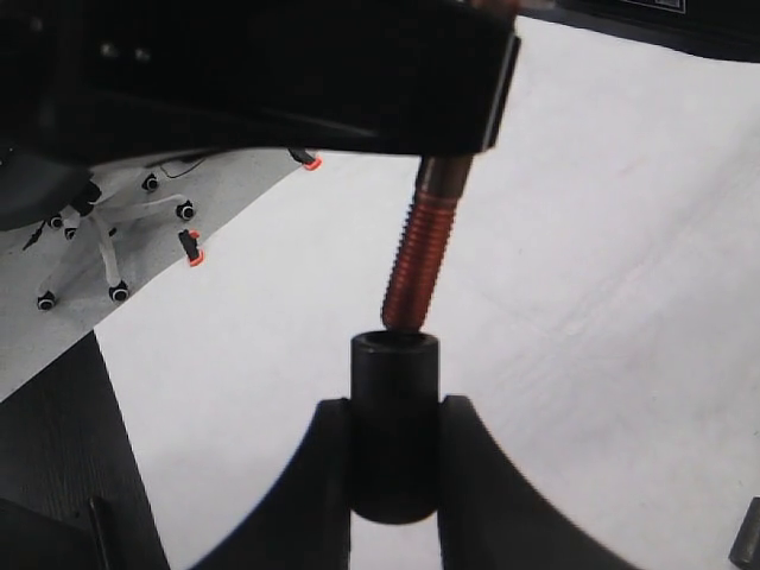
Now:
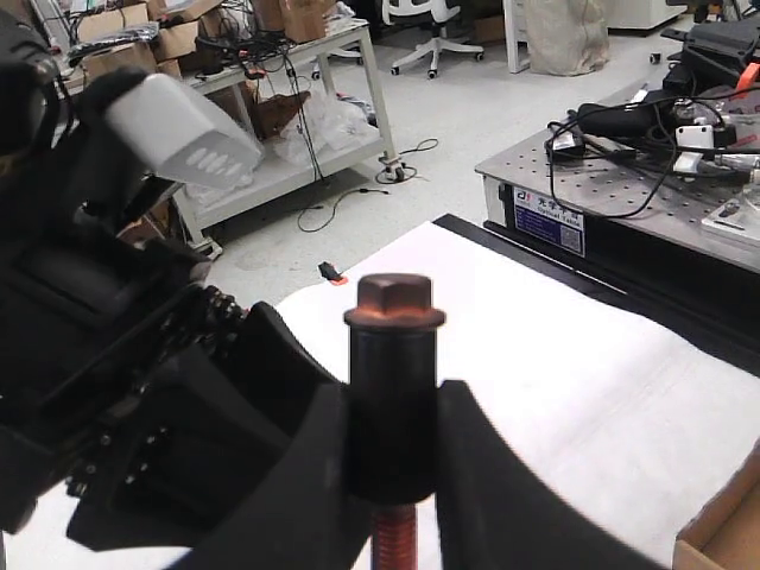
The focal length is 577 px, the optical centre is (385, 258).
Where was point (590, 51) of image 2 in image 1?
out of view
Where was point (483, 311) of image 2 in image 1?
[567, 97]
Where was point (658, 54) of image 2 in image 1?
out of view
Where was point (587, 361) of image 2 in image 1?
[701, 129]
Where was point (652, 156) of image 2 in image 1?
out of view
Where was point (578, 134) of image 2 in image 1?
out of view
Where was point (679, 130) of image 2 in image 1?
out of view
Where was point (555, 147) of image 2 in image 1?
out of view
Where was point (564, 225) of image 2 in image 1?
out of view
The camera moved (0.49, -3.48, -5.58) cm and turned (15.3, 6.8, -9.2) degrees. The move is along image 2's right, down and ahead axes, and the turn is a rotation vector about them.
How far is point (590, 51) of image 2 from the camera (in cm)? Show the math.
Same point in image 1: out of view, so can't triangulate
Estimated depth ≈ 320.6 cm
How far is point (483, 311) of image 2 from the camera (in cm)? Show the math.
Same point in image 1: (567, 97)
Lens distortion: small
Corrected for the turn = (567, 97) rotated by (-15.3, -6.8, 9.2) degrees = (500, 281)
Shift in y = 281 - 311 = -30 px
Pixels from centre = 281 - 258 = 23 px
Depth = (focal length · move down - pixels from centre · move ahead) / shift = (577 · (-3.48) - 23 · (-5.58)) / (-30) = (-2007.96 - (-128.34)) / (-30) = -1879.62 / (-30) = 62.7 cm
